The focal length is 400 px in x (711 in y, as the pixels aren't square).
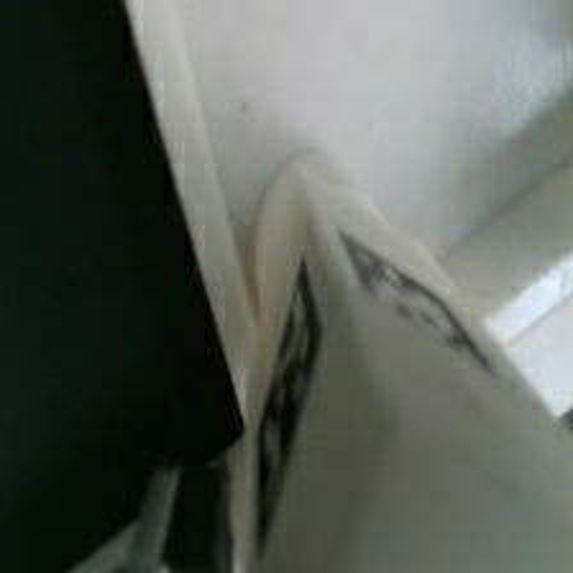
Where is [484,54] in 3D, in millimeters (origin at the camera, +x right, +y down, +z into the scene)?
(56, -37, 117)

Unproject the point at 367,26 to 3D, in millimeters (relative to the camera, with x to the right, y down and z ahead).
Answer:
(21, -39, 110)

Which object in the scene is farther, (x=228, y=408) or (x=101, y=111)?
(x=228, y=408)

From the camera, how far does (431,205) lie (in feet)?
0.407

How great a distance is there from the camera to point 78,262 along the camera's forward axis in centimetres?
11.0

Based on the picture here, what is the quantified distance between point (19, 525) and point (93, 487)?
0.91 inches

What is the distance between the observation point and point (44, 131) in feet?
0.334

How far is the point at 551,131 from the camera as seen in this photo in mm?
126

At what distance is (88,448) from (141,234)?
4.2cm

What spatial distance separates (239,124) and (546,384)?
93 mm

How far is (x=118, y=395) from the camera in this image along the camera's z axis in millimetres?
119

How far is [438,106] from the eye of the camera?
11.8 cm

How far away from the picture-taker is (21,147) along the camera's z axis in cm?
10.2

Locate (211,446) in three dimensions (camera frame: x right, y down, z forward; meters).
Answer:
(-0.025, 0.029, 0.128)

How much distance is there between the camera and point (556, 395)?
113 mm

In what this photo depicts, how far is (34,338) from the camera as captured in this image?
112 mm

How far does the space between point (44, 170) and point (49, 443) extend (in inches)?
1.82

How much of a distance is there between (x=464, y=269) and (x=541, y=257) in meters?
0.019

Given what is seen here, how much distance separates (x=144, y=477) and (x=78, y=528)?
22 millimetres
